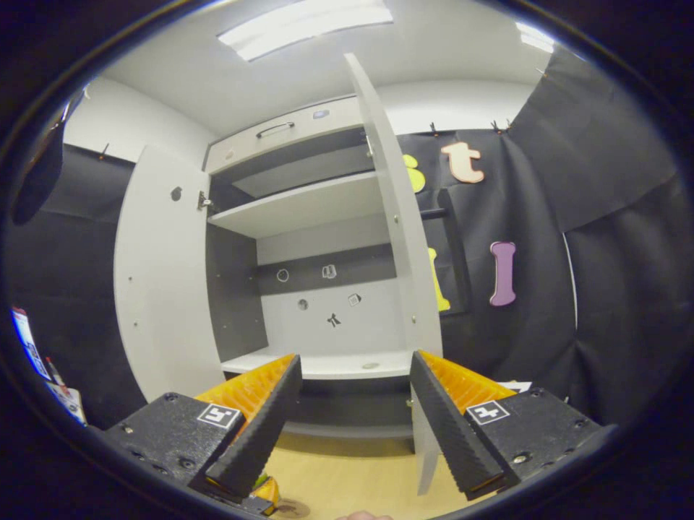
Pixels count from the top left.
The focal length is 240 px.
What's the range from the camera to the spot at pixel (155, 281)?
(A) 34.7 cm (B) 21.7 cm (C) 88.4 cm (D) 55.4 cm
A
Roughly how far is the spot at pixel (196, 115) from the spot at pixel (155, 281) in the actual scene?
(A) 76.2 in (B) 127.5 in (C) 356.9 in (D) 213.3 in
A
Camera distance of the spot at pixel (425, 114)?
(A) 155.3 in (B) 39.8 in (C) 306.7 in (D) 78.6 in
B
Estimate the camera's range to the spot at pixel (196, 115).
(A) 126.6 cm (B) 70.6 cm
A
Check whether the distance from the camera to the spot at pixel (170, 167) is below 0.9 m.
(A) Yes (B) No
A
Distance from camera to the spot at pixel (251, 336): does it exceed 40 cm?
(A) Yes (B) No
A
